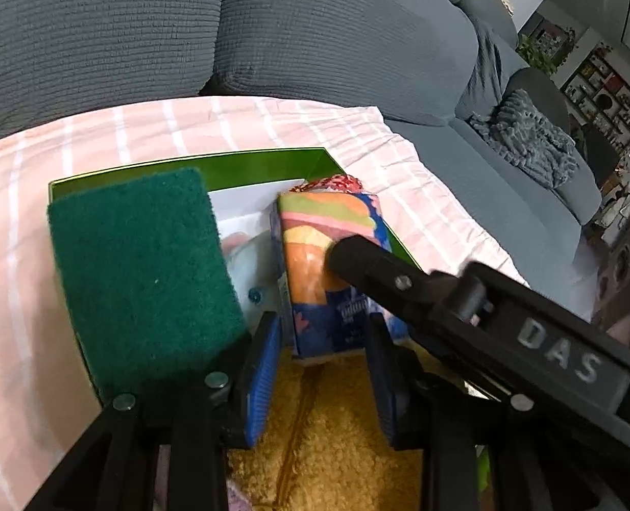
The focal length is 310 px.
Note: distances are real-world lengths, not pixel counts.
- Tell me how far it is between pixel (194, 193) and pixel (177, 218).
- About 11 millimeters.
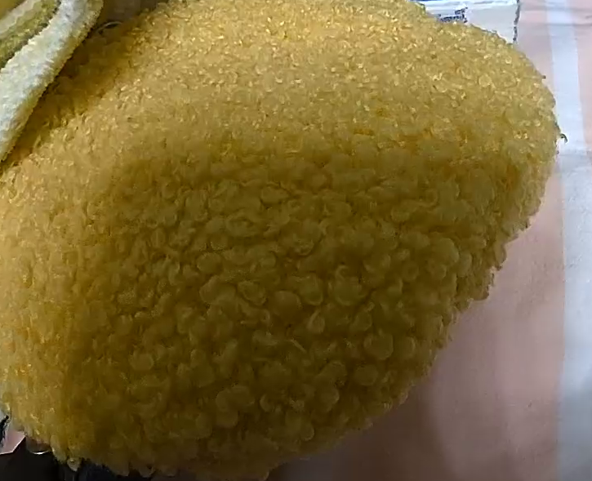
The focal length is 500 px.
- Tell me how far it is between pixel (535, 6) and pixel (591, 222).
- About 97 millimeters.
